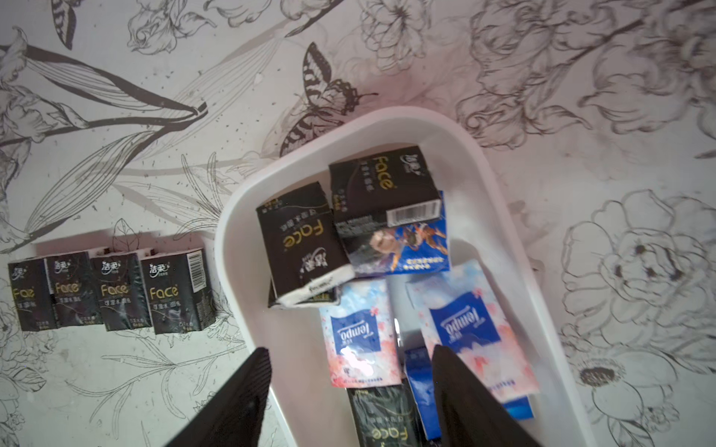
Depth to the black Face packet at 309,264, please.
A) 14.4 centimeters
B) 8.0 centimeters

A

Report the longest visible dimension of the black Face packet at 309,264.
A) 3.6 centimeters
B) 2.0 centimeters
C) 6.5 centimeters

C

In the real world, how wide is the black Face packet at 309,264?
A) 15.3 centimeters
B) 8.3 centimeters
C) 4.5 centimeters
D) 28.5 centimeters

C

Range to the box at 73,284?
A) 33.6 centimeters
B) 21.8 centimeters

B

